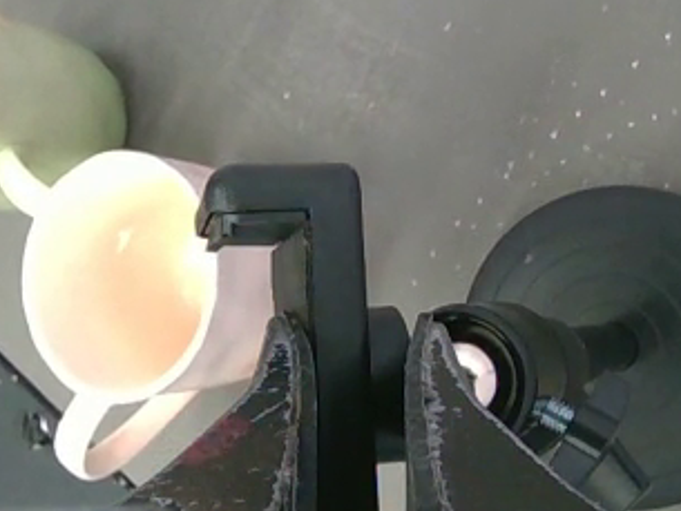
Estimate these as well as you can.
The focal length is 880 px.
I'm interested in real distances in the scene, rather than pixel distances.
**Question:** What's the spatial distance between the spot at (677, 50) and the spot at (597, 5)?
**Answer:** The distance is about 3.5 centimetres.

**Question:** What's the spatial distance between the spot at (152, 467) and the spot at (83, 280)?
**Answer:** The distance is about 11.0 centimetres.

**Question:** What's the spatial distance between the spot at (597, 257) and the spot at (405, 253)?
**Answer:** The distance is about 8.3 centimetres.

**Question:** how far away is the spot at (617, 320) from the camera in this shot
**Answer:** Maybe 29.7 centimetres.

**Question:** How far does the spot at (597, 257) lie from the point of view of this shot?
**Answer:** Roughly 30.2 centimetres.

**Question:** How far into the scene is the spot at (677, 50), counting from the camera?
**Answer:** I'd estimate 30.8 centimetres.

